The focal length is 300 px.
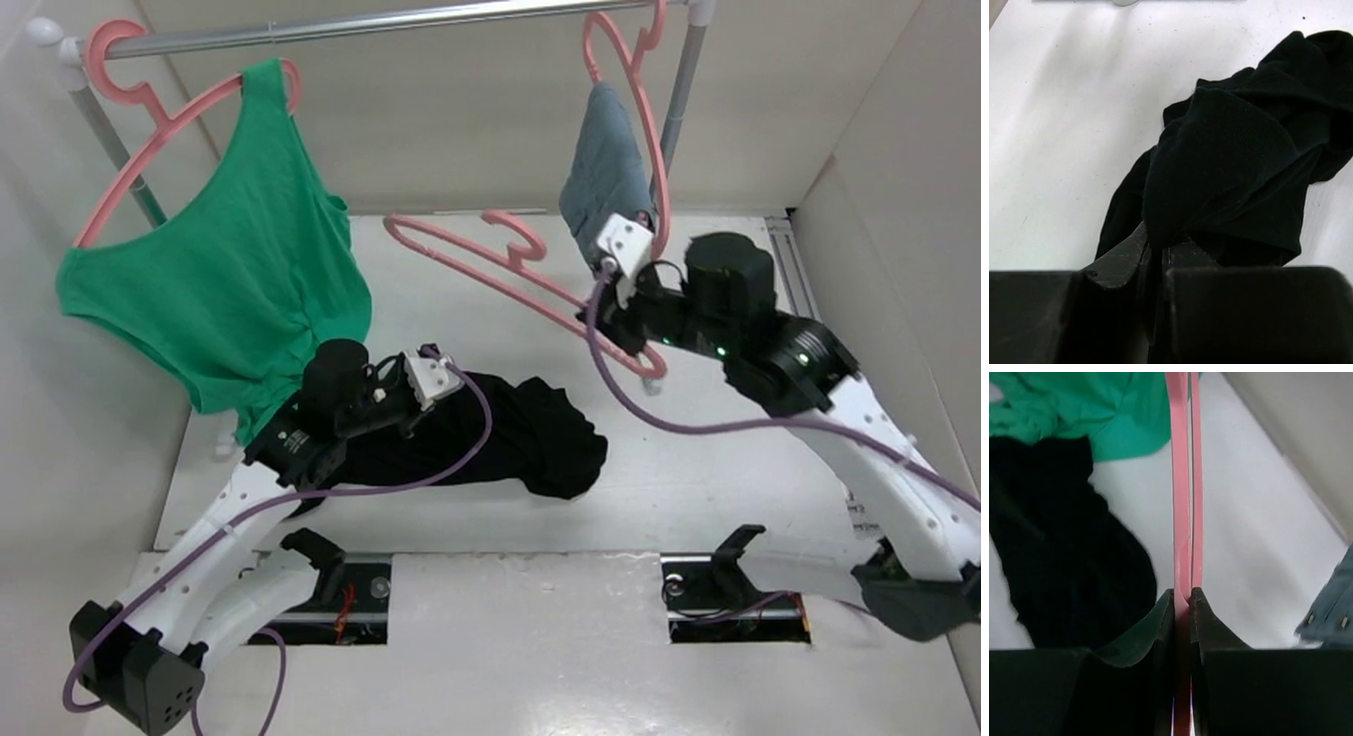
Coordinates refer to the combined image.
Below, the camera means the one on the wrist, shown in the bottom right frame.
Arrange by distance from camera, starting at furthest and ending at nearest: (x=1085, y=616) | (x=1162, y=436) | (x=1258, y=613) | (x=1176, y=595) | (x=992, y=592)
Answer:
(x=1162, y=436)
(x=1258, y=613)
(x=992, y=592)
(x=1085, y=616)
(x=1176, y=595)

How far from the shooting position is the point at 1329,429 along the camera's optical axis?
558 millimetres

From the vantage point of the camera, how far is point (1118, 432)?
59.9 cm

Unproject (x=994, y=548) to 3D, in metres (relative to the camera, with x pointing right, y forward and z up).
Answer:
(-0.278, 0.495, 0.009)

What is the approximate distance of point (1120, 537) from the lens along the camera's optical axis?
504 mm

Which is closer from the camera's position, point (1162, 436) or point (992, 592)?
point (992, 592)

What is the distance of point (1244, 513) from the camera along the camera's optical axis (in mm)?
590

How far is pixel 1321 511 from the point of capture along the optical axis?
62.3cm

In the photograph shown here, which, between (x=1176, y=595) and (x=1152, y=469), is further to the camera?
(x=1152, y=469)

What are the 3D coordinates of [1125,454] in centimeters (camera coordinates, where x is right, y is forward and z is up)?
(-8.8, 59.0, 19.3)

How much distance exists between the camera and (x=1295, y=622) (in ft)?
1.727

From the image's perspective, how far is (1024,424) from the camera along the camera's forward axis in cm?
53.1

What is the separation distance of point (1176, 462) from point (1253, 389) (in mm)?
673

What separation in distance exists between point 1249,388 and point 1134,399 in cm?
30.2

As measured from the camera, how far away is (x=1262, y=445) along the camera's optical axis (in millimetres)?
662

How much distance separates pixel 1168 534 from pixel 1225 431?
11.40 inches

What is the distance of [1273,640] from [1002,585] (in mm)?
451
